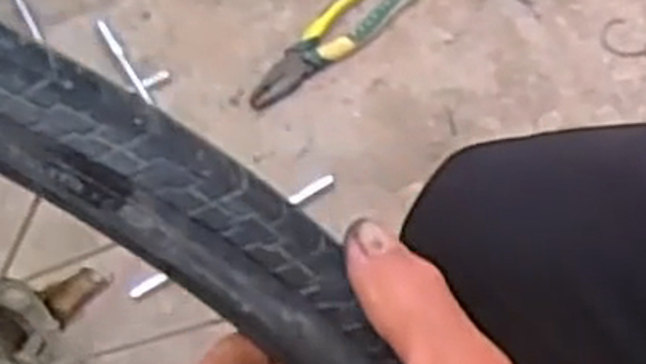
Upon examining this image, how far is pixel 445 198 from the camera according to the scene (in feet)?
2.053

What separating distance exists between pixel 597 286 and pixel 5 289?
0.282 m

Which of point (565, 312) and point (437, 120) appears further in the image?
point (437, 120)

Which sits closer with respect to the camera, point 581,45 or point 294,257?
point 294,257

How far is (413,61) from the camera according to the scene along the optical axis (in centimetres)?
102.4

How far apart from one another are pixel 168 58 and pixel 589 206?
598 millimetres

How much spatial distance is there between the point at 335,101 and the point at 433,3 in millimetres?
147

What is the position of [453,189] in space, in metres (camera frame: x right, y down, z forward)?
(0.075, 0.004, 0.626)

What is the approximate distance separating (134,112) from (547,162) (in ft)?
1.077

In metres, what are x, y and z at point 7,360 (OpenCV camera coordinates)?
(-0.150, 0.085, 0.550)

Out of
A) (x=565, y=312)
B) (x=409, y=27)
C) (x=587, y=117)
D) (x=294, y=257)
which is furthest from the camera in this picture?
(x=409, y=27)

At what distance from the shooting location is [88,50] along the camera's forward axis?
110.2 cm

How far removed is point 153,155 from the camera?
1.096 ft

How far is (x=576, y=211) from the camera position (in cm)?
55.8

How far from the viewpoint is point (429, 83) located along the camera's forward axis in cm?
100.7

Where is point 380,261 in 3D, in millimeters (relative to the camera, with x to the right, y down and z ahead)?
(18, 24, 342)

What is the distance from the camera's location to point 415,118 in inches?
38.70

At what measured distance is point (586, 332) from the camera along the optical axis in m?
0.544

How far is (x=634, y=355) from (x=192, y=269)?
0.272m

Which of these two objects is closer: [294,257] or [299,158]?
[294,257]

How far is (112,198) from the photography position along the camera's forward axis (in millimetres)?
338

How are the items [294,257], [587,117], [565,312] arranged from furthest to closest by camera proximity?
[587,117] → [565,312] → [294,257]

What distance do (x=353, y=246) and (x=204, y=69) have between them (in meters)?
0.729
